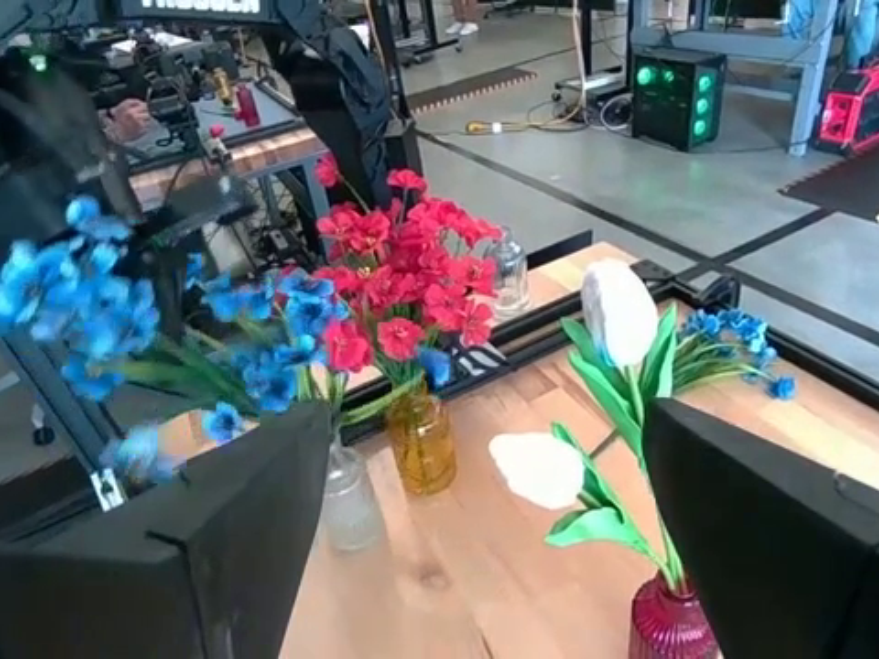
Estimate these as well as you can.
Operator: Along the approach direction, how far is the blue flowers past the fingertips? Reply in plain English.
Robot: Around 18.9 cm forward.
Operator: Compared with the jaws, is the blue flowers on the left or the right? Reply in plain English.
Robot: The answer is left.
